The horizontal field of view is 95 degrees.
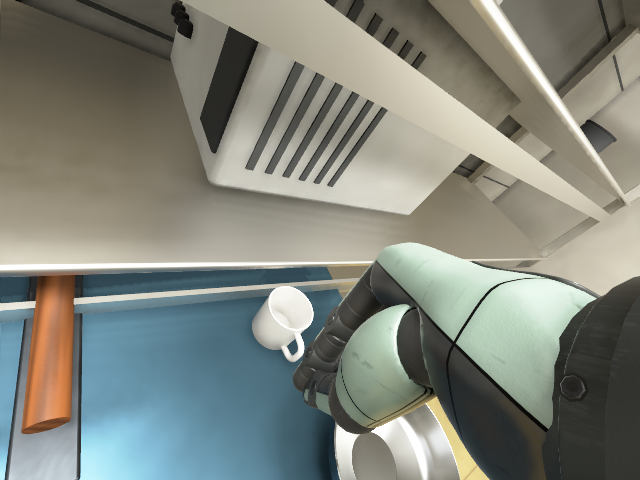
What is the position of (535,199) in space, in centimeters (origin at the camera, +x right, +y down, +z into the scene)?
(176.1, -33.1, 240.7)

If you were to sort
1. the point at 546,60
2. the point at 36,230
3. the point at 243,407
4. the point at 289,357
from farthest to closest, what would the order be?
the point at 546,60, the point at 289,357, the point at 243,407, the point at 36,230

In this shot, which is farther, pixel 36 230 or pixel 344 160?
pixel 344 160

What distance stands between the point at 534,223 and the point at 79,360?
290.6 centimetres

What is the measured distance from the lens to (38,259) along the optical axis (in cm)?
33.5

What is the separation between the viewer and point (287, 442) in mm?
459

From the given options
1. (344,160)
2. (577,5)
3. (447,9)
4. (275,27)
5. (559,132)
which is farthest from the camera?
(577,5)

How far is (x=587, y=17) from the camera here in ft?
4.52

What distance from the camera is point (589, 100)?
197.1 cm

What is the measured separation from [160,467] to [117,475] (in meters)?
0.04

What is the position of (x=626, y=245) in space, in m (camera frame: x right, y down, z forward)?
(2.087, 0.037, 2.006)

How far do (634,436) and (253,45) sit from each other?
48.9cm

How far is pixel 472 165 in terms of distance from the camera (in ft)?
6.61

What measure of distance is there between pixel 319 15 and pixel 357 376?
0.920 ft

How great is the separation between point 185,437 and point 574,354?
48.3 centimetres

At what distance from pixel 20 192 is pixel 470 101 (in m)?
0.80

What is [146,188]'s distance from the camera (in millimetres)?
488

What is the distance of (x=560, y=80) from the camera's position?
1.67m

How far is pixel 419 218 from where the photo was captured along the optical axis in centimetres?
106.5

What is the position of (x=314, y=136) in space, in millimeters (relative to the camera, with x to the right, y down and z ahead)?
(-10, -191, 544)

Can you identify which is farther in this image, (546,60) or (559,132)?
(546,60)

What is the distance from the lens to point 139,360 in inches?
16.81

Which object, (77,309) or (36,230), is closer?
(36,230)
